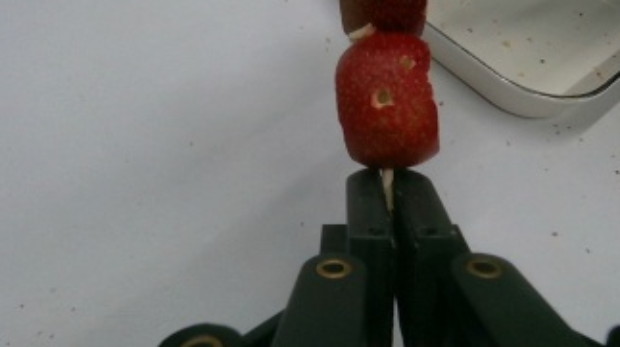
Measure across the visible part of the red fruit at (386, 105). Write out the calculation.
Real span ≈ 2.7 cm
Endpoints: (377, 33), (394, 168)
Apparent span = √((394 − 377)² + (168 − 33)²) = 136 px
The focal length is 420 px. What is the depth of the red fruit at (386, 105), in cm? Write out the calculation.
Depth = focal length × real span ÷ apparent span = 420 × 2.7 ÷ 136 = 8.3 cm
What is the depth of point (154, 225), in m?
0.131
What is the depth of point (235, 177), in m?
0.143
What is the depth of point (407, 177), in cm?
9.0
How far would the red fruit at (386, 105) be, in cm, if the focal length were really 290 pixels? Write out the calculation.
Depth = focal length × real span ÷ apparent span = 290 × 2.7 ÷ 136 = 5.8 cm
